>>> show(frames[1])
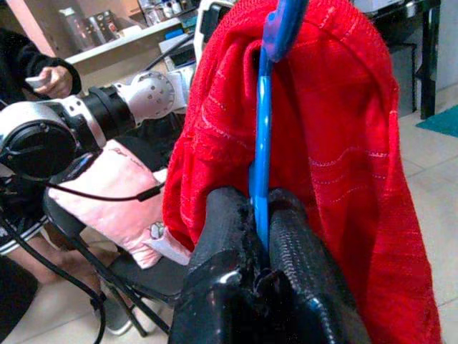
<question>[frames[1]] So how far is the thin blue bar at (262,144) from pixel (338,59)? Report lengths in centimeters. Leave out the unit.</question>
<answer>4.1</answer>
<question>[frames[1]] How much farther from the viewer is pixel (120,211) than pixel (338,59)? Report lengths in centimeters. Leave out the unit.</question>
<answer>74.5</answer>
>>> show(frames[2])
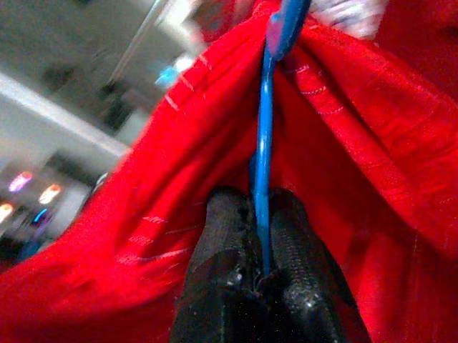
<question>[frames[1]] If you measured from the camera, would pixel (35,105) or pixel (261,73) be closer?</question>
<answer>pixel (261,73)</answer>
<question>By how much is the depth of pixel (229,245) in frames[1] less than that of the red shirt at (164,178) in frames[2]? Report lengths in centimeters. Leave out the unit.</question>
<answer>2.6</answer>
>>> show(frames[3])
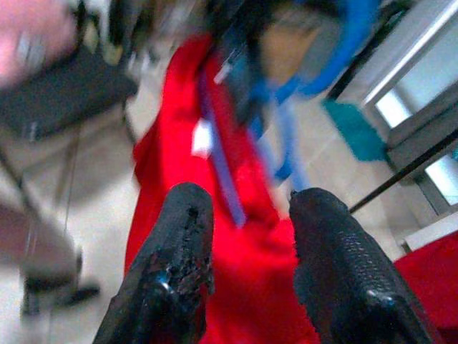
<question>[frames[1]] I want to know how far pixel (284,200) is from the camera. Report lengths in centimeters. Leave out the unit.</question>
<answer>8.1</answer>
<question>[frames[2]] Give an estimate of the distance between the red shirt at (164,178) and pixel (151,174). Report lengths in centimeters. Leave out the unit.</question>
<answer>0.4</answer>
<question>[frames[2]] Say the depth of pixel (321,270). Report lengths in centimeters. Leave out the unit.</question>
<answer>6.2</answer>
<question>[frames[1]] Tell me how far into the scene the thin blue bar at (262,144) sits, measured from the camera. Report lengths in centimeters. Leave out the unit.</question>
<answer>8.2</answer>
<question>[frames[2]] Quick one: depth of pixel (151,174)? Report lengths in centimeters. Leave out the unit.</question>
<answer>8.9</answer>
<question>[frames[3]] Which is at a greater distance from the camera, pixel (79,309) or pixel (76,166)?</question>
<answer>pixel (76,166)</answer>
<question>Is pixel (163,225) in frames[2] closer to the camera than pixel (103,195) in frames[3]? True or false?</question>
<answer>true</answer>
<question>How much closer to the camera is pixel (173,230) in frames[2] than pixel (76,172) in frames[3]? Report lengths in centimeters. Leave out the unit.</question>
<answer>89.4</answer>
